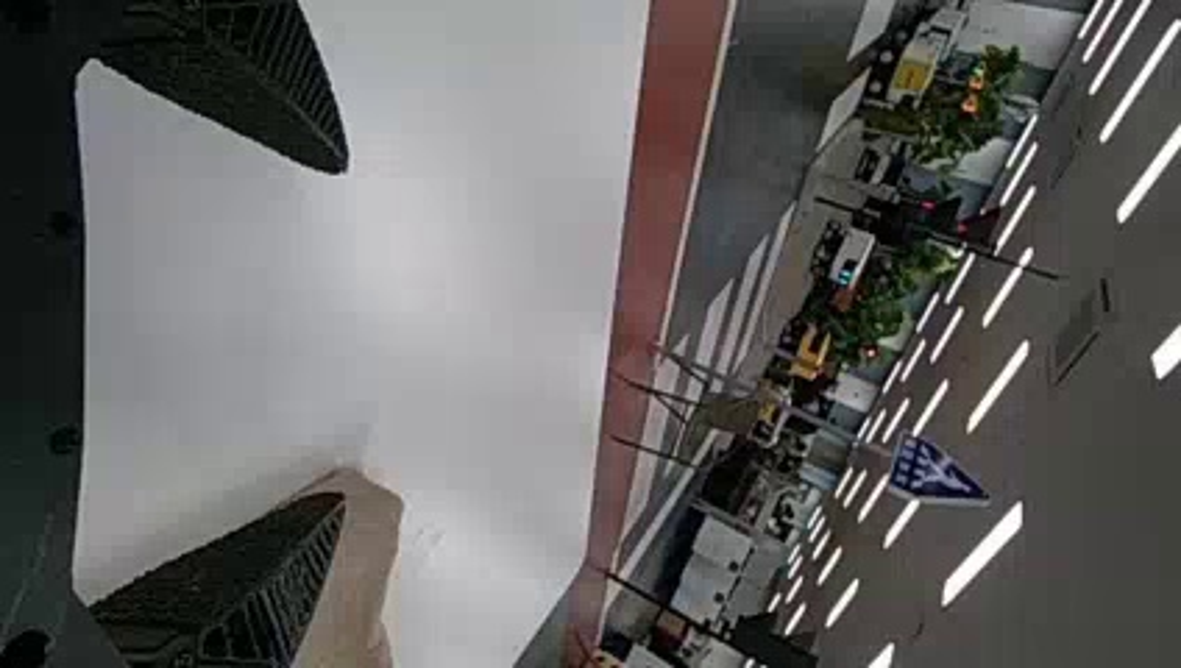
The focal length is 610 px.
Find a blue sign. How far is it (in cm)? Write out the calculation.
Position in the image: (928, 480)
Endpoints: (895, 461), (987, 492)
Apparent size = √((987 - 895)² + (492 - 461)²) = 97 px
Actual size ≈ 47.4 cm
Depth = focal length × actual size / apparent size = 610 × 47.4 / 97 = 298.1 cm
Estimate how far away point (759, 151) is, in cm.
417.9
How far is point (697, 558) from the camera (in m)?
7.670
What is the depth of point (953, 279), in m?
8.918
